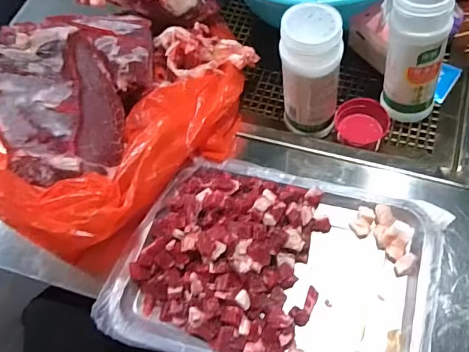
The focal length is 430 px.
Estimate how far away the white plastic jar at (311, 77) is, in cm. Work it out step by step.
Endpoints: (311, 2), (311, 134)
Actual size ≈ 14.6 cm
Size in the image = 134 - 2 = 132 px
Distance = focal length · actual size / size in the image = 430 · 14.6 / 132 = 47.6 cm
